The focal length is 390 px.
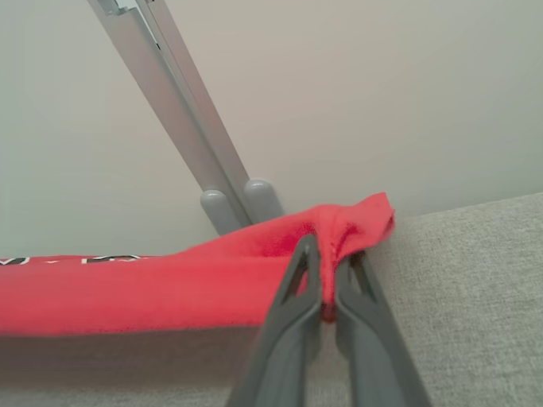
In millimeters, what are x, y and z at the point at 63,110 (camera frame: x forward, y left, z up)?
(494, 247, 110)

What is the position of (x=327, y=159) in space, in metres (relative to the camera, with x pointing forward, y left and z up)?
(0.482, -0.070, 0.055)

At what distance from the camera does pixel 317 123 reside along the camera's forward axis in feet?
1.490

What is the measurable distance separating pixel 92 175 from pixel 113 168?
3.4 cm

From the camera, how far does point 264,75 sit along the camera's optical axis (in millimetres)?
429

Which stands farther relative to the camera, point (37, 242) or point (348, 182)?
point (37, 242)

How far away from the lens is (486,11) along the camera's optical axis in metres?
0.355

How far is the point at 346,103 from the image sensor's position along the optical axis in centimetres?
43.4

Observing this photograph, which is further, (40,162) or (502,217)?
(40,162)

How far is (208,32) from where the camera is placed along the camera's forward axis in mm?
411

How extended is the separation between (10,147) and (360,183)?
45.4 cm

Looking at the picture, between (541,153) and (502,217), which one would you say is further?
(541,153)

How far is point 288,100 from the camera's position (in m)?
0.442

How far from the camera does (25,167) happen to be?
555 millimetres

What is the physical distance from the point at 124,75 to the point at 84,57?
0.044m

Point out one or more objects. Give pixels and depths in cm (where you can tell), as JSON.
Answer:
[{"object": "plain pale wall", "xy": [521, 48], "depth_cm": 37.0}, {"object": "garment", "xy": [124, 286]}, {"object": "slim metal post", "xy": [164, 72], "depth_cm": 44.6}]

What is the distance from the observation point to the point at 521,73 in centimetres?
38.3

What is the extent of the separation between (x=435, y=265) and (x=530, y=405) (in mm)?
74
